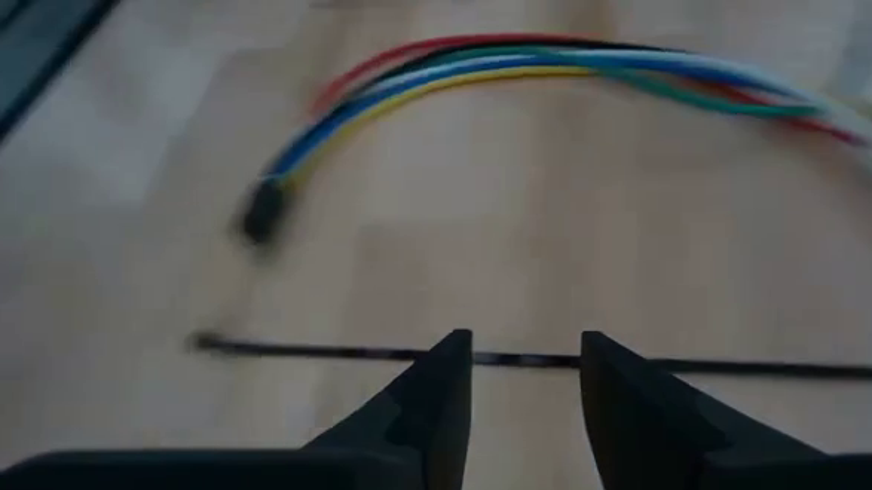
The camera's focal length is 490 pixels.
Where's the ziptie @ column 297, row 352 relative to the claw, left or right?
Left

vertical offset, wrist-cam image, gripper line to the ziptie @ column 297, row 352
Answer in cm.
5.3 cm down

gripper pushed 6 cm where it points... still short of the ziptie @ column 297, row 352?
Yes

